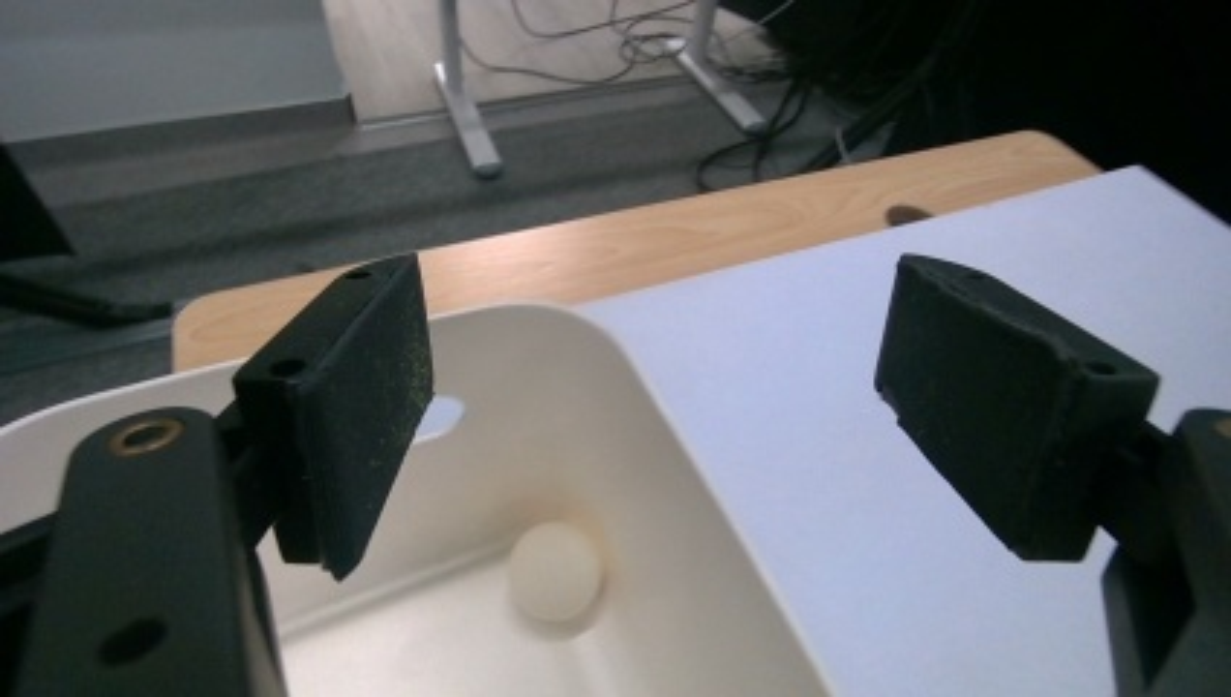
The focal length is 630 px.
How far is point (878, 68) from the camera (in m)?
1.76
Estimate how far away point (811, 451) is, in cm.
34.9
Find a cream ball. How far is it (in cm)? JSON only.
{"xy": [555, 573], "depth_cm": 28.5}
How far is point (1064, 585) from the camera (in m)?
0.32
